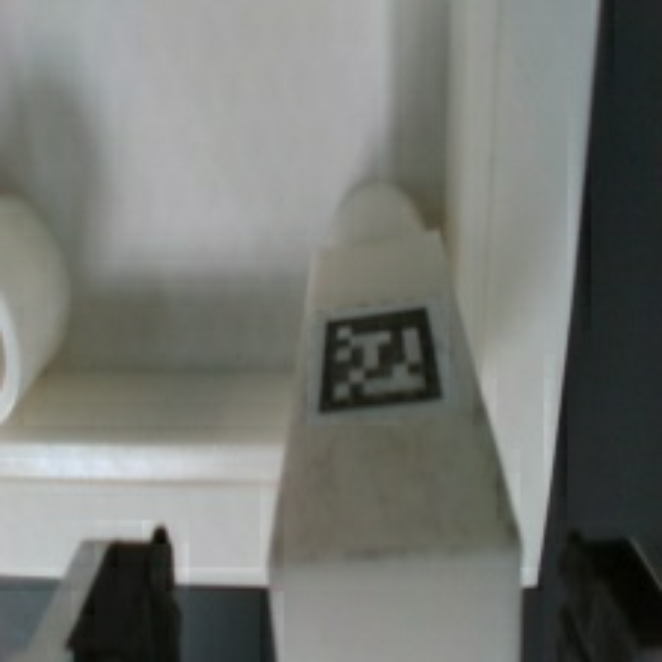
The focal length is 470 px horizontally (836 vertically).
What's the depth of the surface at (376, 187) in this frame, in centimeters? 12.8
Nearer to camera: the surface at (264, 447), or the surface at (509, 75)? surface at (509, 75)
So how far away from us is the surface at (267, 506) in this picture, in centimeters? 13.5
